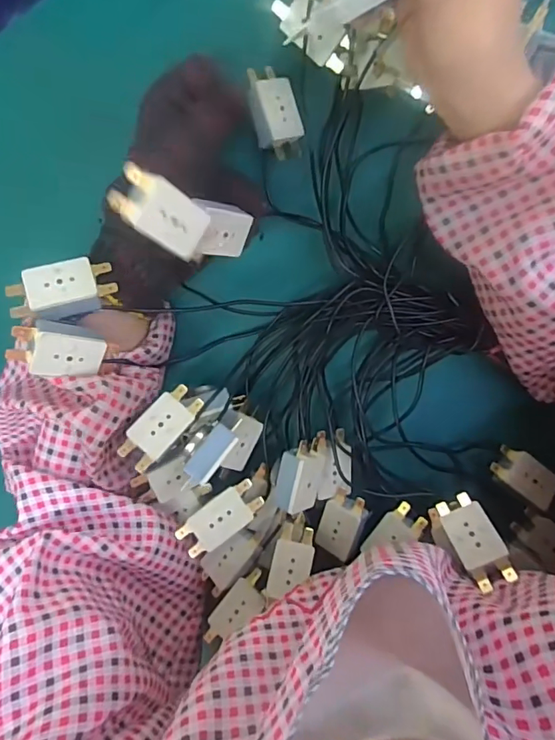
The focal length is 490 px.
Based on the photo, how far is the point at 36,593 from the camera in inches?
10.83

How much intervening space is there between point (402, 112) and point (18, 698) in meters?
0.41

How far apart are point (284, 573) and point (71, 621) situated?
0.13 metres

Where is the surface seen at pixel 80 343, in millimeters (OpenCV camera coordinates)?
(-115, -15, 284)

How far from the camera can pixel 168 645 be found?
1.181 ft

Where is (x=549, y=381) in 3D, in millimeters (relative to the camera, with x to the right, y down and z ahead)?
(181, 8, 325)

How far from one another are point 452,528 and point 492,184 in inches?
8.05

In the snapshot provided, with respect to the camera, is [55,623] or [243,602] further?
[243,602]

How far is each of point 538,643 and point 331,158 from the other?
30.3 cm

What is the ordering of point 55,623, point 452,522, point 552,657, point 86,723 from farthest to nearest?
point 452,522 > point 55,623 > point 86,723 > point 552,657

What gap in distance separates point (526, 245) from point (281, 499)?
0.21 metres

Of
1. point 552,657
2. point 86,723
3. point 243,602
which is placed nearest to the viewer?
point 552,657

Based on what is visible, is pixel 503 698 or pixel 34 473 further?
pixel 34 473

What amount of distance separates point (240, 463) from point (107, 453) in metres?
0.09

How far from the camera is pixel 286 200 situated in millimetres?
346

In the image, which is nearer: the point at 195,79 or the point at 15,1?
the point at 195,79

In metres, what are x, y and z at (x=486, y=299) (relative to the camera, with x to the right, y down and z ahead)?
(0.128, -0.044, 0.299)

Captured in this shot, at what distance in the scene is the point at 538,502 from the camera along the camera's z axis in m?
0.34

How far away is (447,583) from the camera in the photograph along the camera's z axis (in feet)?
0.91

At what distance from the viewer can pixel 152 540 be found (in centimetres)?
32.5

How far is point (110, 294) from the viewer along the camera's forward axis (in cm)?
29.9

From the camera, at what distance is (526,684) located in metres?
0.20

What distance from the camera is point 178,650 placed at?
1.186ft
